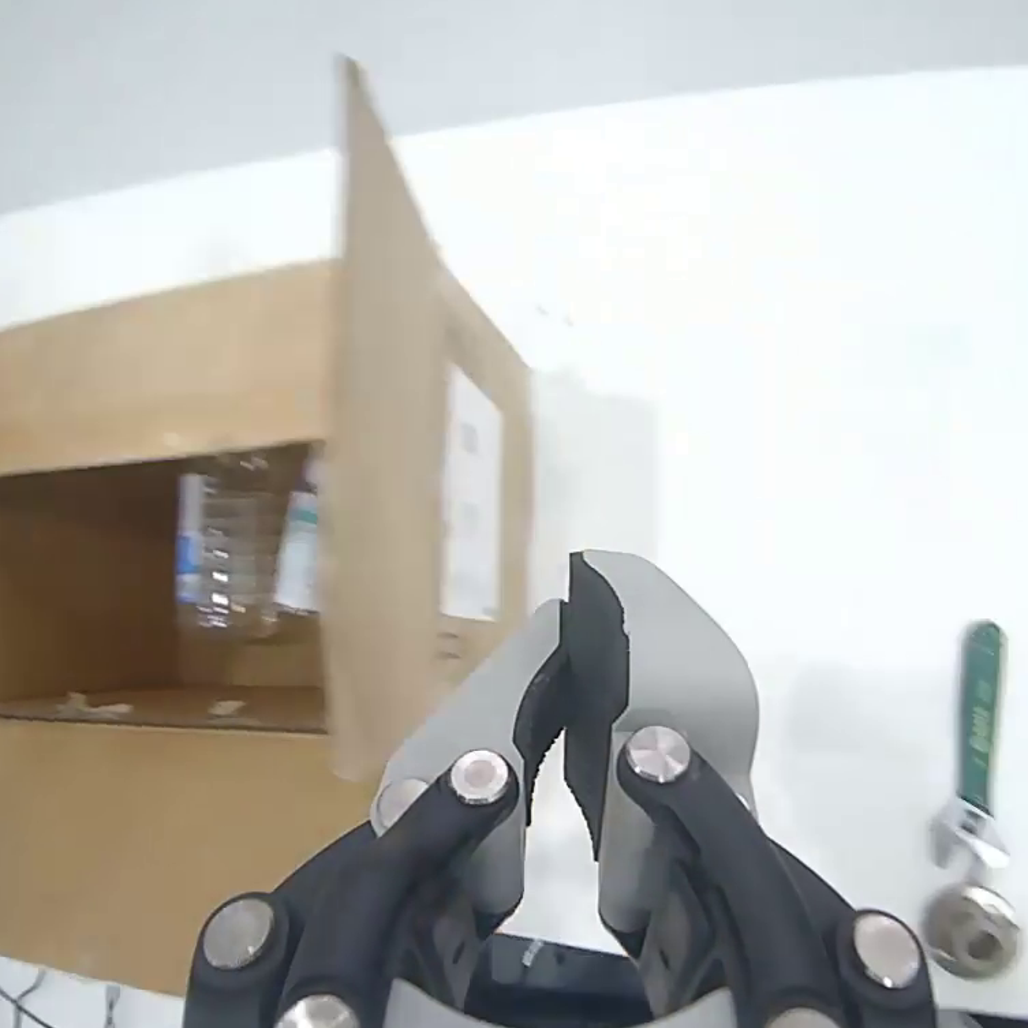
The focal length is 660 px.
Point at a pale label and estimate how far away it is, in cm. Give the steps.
Pixel: (468, 507)
Edges: (470, 618), (473, 384)
Size in pixels = sqrt((473 - 470)^2 + (618 - 384)^2) = 234 px
True size: about 12.7 cm
Depth = focal length * true size / size in pixels = 660 * 12.7 / 234 = 35.8 cm
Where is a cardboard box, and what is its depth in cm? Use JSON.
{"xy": [137, 376], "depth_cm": 32.4}
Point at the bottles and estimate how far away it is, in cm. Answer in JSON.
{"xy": [236, 538], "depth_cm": 45.8}
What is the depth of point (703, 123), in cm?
44.5
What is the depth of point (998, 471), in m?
0.389
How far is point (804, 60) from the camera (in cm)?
103.4
